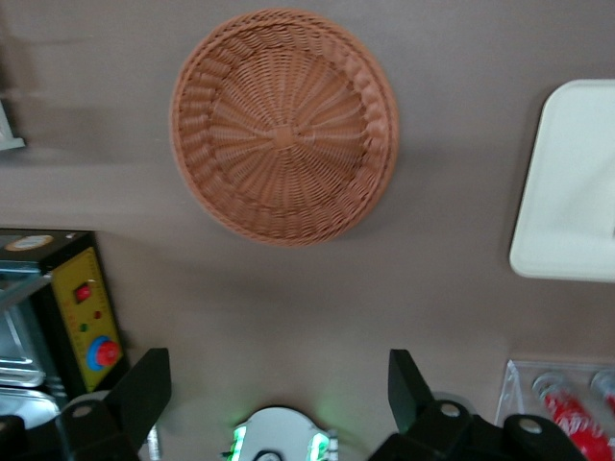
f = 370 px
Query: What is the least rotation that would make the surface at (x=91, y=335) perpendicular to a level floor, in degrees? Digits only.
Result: 2
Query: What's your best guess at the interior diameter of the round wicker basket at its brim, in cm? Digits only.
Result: 27.8
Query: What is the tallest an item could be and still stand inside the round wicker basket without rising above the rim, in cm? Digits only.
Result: 4.3
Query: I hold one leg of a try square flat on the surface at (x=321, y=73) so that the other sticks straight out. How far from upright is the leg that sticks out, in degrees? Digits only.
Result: 5
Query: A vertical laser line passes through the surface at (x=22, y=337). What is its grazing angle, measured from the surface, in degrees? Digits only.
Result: 70
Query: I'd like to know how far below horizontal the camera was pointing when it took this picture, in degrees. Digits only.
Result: 66
